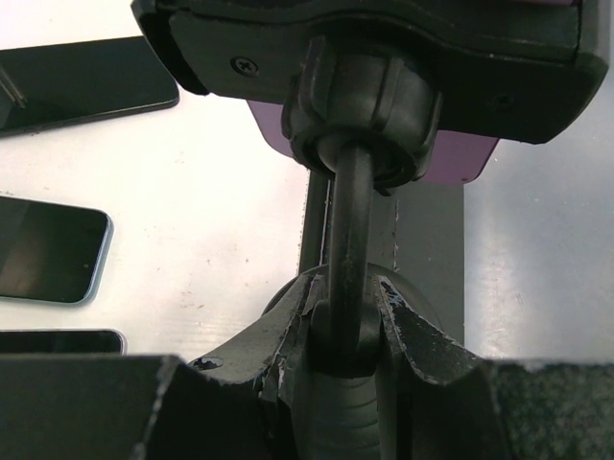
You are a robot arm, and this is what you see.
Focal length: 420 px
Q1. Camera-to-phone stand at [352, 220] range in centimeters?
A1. roughly 9.3 centimetres

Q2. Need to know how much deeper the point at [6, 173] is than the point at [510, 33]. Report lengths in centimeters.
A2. roughly 25.1 centimetres

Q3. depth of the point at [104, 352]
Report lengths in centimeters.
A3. roughly 29.4 centimetres

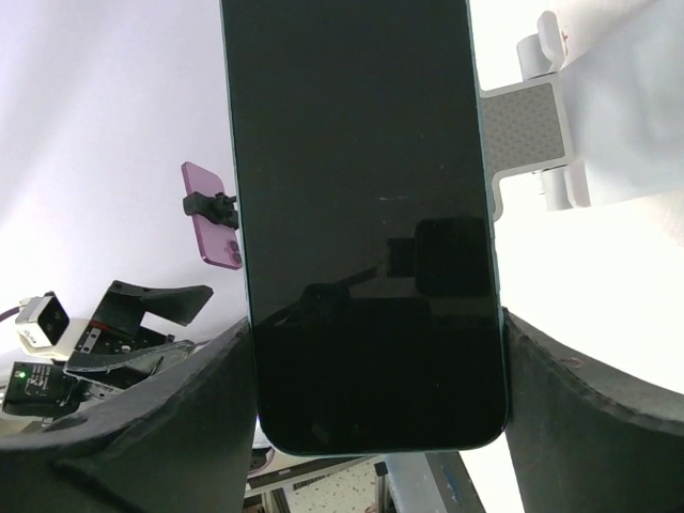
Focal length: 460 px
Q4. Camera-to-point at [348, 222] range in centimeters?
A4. roughly 12.4 centimetres

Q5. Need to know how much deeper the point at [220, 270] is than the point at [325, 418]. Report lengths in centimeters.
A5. roughly 78.5 centimetres

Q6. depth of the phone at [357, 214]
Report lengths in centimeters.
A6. roughly 12.4 centimetres

